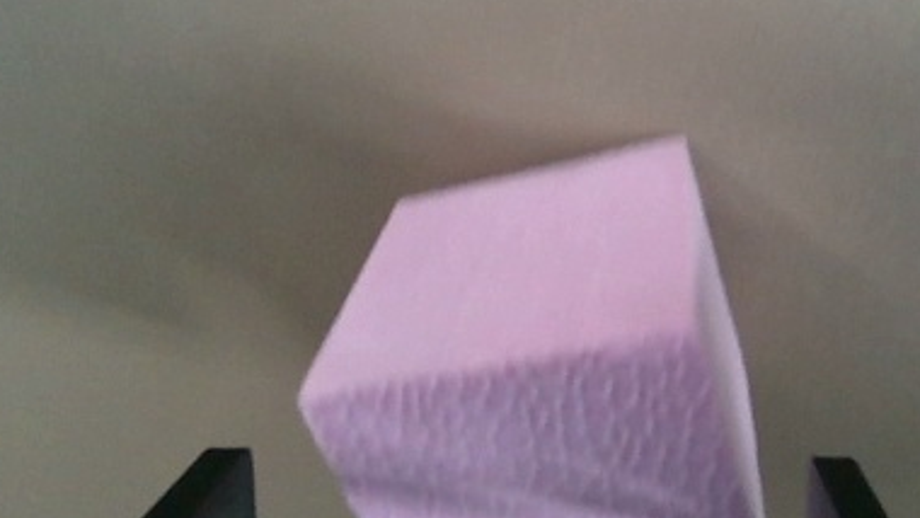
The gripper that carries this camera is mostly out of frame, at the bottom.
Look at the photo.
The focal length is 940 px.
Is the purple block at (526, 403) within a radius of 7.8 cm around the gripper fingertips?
yes

